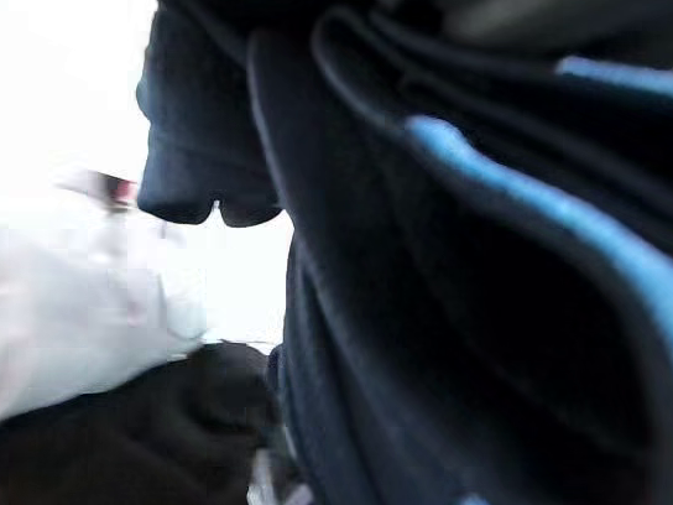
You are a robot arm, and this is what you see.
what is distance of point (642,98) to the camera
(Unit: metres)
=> 0.051 m
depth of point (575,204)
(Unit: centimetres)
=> 5.3 cm
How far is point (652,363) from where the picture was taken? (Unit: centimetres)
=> 4.8 cm
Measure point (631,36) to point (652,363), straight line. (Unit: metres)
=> 0.042 m
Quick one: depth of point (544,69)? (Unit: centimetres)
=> 5.6 cm
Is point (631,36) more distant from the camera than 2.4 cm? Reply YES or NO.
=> YES
